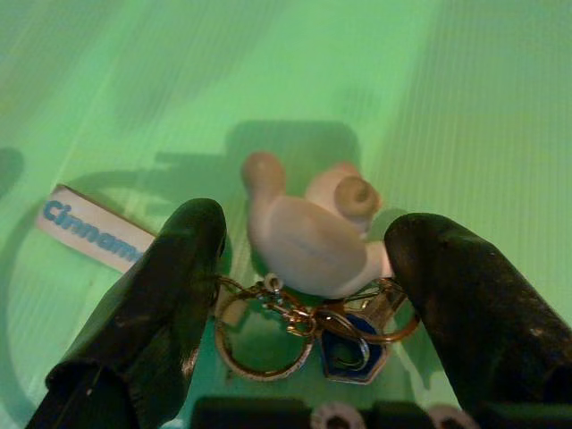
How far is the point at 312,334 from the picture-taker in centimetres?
9.2

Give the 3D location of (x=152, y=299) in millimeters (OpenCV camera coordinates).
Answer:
(-23, 15, 62)

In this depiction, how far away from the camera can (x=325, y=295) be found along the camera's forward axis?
0.300ft

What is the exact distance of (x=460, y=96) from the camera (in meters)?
0.134

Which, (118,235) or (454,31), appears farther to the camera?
(454,31)

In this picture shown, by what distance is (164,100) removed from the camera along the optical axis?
5.30 inches

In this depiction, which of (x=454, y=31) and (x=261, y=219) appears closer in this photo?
(x=261, y=219)

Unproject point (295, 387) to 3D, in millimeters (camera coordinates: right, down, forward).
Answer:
(2, 46, 94)

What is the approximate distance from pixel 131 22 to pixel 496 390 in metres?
0.170

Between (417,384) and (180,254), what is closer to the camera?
(180,254)

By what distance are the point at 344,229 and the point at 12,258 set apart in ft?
0.333

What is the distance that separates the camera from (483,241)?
7.7 cm

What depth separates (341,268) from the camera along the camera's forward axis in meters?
0.092

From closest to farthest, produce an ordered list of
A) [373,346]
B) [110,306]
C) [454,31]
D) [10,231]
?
[110,306], [373,346], [10,231], [454,31]

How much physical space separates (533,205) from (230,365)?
10.8cm

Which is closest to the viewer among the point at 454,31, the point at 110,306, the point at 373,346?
the point at 110,306

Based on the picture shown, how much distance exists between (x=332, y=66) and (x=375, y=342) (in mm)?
100

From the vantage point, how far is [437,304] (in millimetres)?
79

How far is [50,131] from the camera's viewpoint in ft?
0.425

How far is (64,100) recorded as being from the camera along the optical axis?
0.135 m

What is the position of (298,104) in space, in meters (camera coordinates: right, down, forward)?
(0.005, -0.039, 0.134)

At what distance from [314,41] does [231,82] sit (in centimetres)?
3.7

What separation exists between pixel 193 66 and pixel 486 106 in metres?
0.111
